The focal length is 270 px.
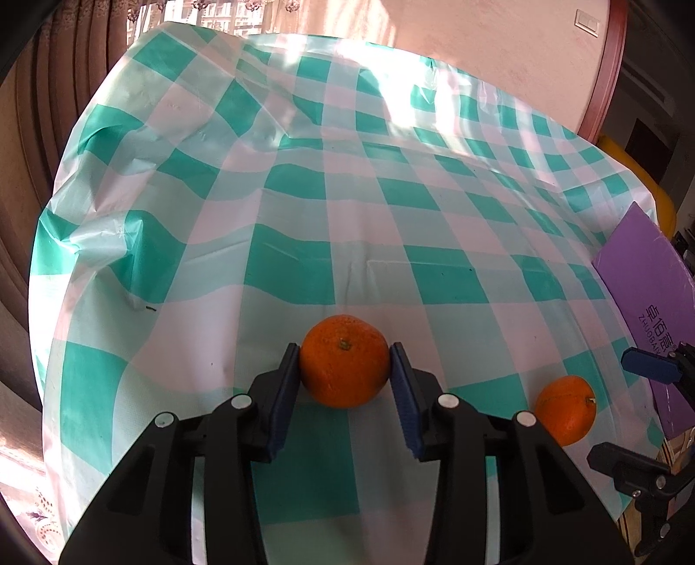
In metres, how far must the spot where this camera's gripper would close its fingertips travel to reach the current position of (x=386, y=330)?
0.032

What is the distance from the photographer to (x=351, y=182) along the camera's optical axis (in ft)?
0.841

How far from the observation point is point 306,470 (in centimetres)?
9.3

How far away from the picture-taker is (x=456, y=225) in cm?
23.8

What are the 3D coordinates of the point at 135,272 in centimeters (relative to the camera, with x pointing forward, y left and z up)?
(12.8, 13.1, 0.8)

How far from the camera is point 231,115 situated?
22.9 cm

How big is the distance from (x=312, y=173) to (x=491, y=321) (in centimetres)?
21.5

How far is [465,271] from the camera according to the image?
19.6cm

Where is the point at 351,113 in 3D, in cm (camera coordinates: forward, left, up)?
(39.0, -0.9, 29.6)

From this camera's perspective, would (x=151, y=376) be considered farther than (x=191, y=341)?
No

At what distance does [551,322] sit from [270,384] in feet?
0.714

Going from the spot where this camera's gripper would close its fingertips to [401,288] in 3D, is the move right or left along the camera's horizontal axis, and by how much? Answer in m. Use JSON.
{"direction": "right", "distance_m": 0.036}

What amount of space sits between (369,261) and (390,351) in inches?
3.35

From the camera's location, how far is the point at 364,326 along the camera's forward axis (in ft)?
0.374

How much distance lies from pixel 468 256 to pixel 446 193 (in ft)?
0.360

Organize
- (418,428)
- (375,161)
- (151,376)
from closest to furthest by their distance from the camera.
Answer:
1. (418,428)
2. (151,376)
3. (375,161)

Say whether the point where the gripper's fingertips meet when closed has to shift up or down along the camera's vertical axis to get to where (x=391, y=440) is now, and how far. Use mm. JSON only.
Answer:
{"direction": "down", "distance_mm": 38}

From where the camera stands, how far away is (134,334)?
10.4cm

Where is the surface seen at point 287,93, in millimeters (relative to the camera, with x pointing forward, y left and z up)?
(332, 92, 301)

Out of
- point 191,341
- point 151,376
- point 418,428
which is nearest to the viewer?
point 418,428

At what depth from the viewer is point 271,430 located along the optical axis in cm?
7.0

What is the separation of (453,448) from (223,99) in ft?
1.073

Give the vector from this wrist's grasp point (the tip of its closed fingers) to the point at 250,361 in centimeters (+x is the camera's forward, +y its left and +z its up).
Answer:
(-2.4, 4.1, 0.2)

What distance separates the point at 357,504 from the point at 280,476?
0.118 feet

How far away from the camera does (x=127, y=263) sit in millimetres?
129

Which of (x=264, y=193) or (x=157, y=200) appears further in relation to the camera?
(x=264, y=193)

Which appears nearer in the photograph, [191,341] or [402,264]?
[191,341]
